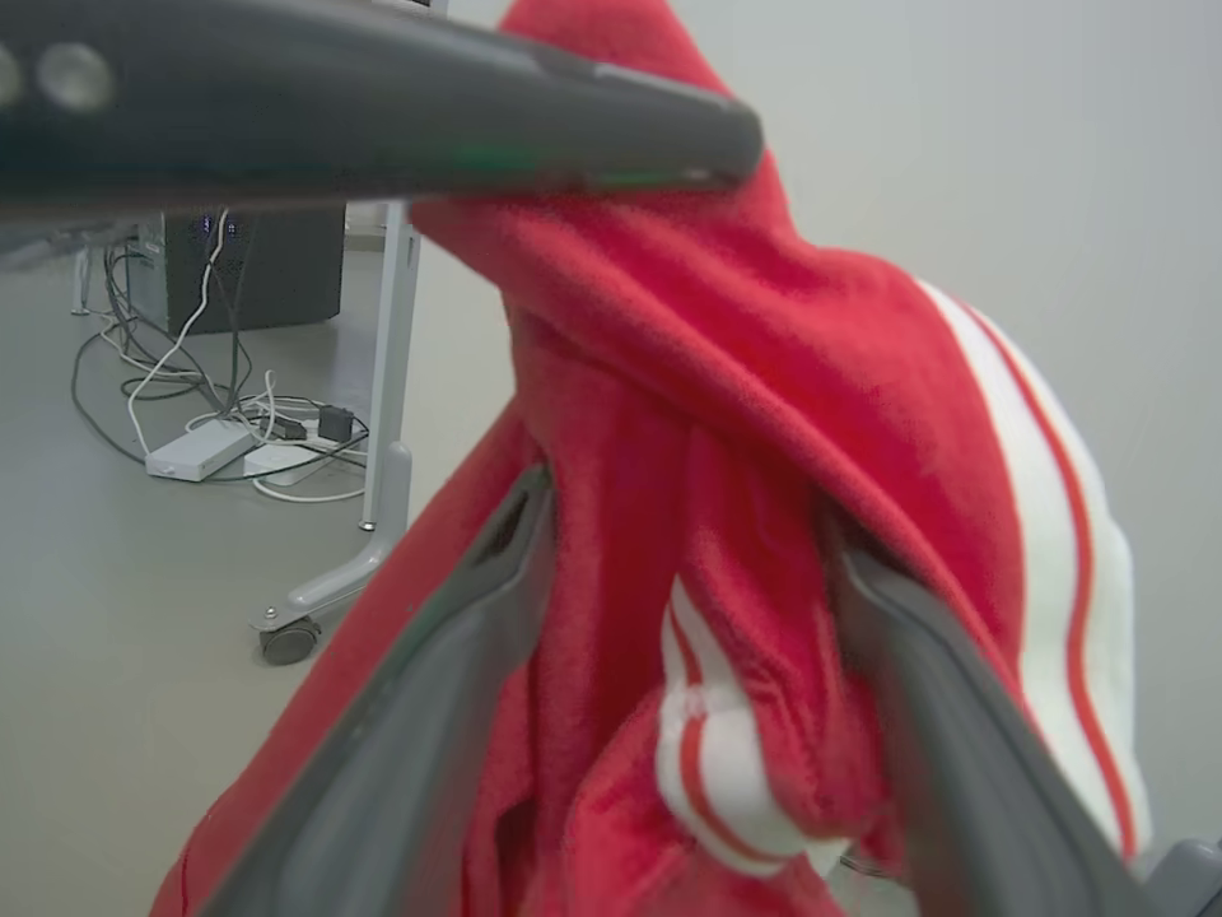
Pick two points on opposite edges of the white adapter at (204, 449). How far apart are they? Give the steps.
Actual size ≈ 18.4 cm
Edges: (158, 476), (246, 426)
Apparent size = sqrt((246 - 158)^2 + (476 - 426)^2) = 101 px
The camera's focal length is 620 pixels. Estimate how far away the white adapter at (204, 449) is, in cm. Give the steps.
Depth = focal length * actual size / apparent size = 620 * 18.4 / 101 = 113.0 cm
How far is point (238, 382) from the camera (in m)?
1.440
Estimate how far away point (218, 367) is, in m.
1.487
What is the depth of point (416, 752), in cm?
6.2
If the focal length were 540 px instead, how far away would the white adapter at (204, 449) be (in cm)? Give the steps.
Depth = focal length * actual size / apparent size = 540 * 18.4 / 101 = 98.4 cm
